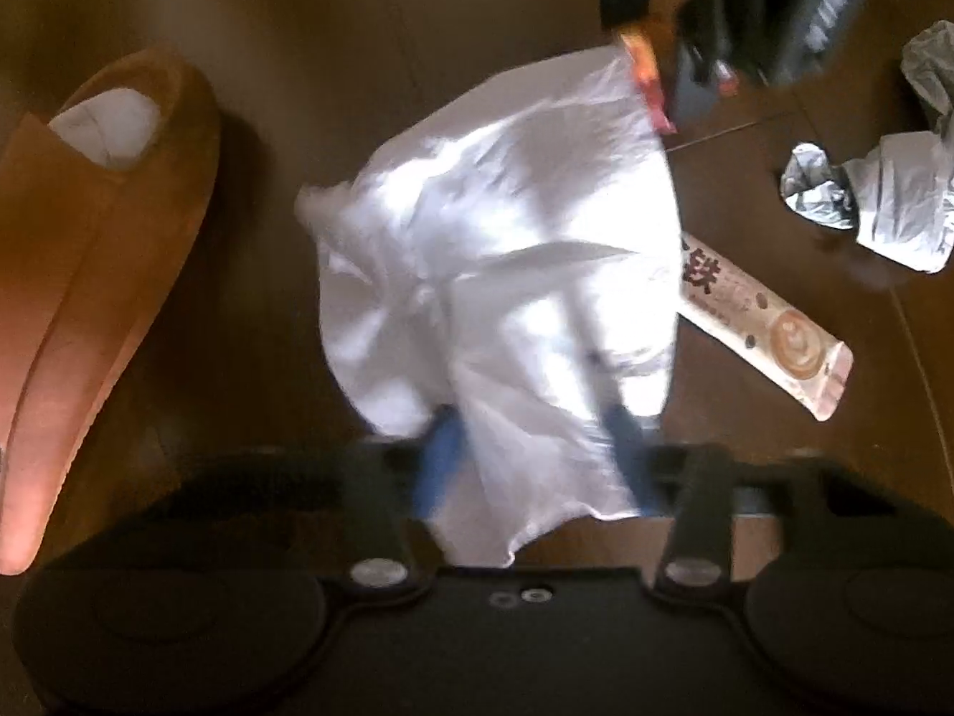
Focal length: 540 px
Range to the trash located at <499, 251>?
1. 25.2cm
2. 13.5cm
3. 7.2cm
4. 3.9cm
2
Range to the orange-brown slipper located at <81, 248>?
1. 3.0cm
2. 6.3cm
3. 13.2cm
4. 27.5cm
3
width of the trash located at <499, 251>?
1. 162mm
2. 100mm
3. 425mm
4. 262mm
2
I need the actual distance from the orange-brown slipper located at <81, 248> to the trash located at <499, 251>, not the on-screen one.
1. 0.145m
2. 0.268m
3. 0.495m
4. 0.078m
1
